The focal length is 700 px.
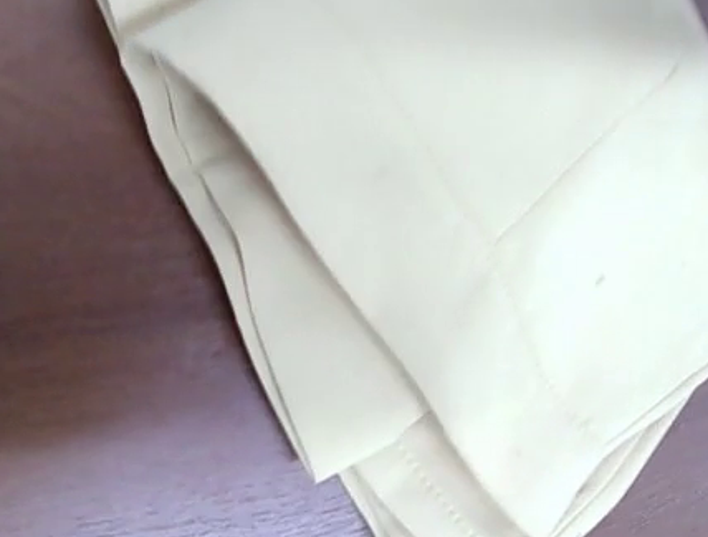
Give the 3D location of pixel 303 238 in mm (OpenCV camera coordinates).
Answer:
(-13, -8, 181)

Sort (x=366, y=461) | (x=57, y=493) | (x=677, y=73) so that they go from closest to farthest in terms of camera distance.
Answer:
(x=57, y=493) → (x=366, y=461) → (x=677, y=73)

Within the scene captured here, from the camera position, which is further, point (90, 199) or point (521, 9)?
point (521, 9)

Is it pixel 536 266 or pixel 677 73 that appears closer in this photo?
pixel 536 266

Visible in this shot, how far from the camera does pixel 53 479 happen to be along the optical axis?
6.57 inches

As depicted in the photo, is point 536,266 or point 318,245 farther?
point 536,266

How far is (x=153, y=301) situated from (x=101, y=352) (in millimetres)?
20

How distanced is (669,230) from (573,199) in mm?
44

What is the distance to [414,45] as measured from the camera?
189 mm

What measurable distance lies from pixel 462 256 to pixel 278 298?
0.051 meters

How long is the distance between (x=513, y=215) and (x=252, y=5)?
93 millimetres

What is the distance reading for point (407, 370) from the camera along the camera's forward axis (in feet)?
0.616

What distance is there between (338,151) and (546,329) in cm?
8.0

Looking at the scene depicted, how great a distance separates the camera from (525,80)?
0.200m

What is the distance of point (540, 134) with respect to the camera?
7.90 inches

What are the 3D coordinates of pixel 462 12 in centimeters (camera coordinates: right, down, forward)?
(3.3, -7.6, 19.5)

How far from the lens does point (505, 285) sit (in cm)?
19.5

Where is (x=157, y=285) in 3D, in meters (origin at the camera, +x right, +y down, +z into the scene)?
(-0.053, 0.004, 0.183)

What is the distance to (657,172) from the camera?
218 millimetres

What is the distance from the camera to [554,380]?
7.90 inches

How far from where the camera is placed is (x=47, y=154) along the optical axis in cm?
17.4

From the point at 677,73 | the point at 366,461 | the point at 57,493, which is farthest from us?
the point at 677,73
